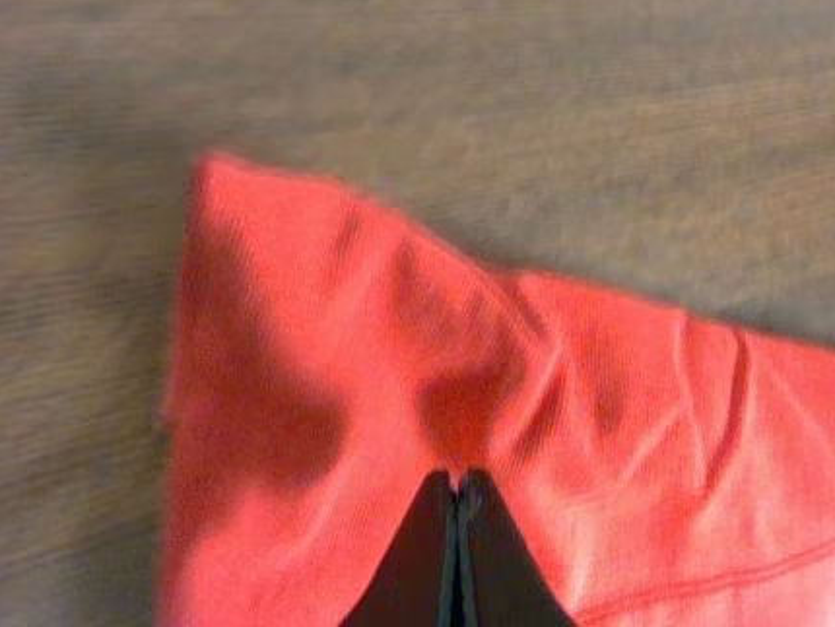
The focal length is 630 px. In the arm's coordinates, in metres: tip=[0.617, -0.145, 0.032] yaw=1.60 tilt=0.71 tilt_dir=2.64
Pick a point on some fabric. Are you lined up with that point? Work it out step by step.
Fabric: at (754, 478)
Where the gripper would land, going straight down: (395, 470)
Offset right in the image ≈ 0.094 m
Offset up in the image ≈ -0.008 m
Image right, in the arm's axes = (cos(yaw), sin(yaw)) = (cos(1.60), sin(1.60)) = (-0.029, 1.000)
Image up, in the arm's axes = (-sin(yaw), cos(yaw)) = (-1.000, -0.029)
Move = offset right × image right + offset up × image up = 0.094 × (-0.029, 1.000) + (-0.008) × (-1.000, -0.029) = (0.005, 0.094) m
Target = tip + move = (0.617, -0.145) + (0.005, 0.094) = (0.622, -0.051) m
Length of the move = √(0.005² + 0.094²) = 0.094 m
Lined up (within 0.02 m)? 0.094 ≥ 0.02, so no
